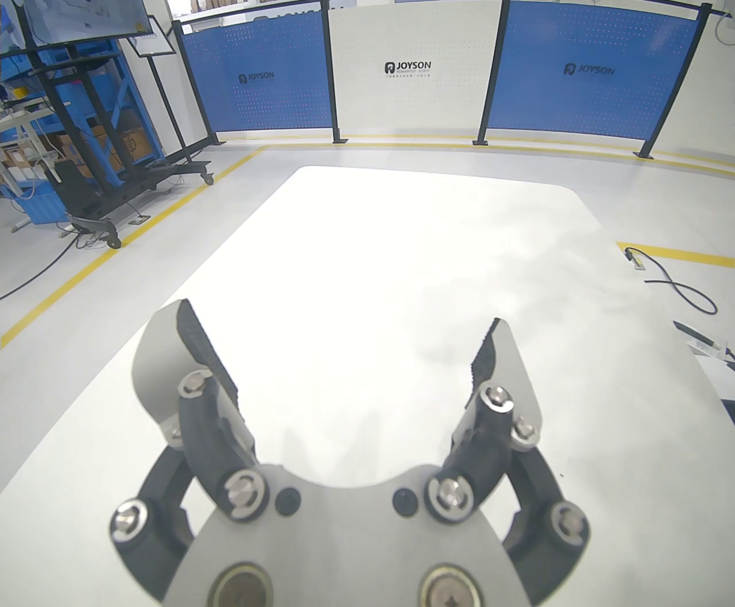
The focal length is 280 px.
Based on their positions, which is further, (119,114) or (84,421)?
(119,114)

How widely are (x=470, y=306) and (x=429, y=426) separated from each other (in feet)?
0.511

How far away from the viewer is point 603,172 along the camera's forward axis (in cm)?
203.7

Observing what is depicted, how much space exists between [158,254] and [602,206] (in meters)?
2.738

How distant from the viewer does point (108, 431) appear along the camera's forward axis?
220 millimetres

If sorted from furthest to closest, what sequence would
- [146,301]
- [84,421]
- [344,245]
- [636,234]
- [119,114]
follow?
1. [119,114]
2. [636,234]
3. [146,301]
4. [344,245]
5. [84,421]

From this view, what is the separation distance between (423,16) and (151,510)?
3170mm

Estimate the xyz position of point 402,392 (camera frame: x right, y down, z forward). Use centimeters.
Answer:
(4.5, 7.4, 24.1)

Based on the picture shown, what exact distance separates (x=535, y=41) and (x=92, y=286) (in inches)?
138.62

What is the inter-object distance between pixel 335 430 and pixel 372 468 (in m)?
0.040

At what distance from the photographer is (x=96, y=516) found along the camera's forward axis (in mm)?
175

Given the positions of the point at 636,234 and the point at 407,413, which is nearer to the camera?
the point at 407,413

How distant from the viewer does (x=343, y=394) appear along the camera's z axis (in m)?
0.242

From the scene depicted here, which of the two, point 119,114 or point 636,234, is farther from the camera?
point 119,114

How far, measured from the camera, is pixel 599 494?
178mm

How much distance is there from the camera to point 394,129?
272.3 cm

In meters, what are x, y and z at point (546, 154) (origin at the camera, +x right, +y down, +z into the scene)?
(1.749, -1.379, 2.360)

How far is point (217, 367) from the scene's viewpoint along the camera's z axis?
0.303ft

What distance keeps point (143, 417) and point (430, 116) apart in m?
3.169

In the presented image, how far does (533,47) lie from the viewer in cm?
201.5

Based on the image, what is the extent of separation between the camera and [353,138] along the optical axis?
2869mm

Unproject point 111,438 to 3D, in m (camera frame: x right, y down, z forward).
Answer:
(-0.200, 0.108, 0.216)

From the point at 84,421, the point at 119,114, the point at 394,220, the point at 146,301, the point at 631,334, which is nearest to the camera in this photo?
the point at 84,421
